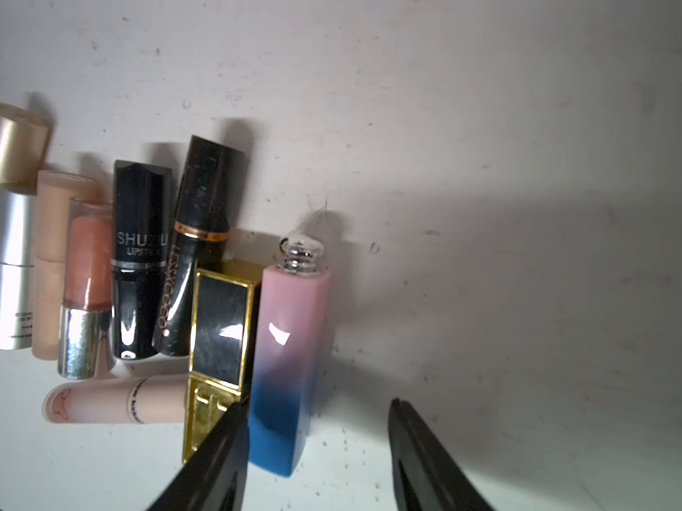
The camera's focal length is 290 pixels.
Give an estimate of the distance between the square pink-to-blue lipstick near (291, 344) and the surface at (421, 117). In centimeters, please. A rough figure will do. approximately 8 cm
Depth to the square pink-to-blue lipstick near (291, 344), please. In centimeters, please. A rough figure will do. approximately 10 cm
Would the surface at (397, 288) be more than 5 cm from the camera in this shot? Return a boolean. true
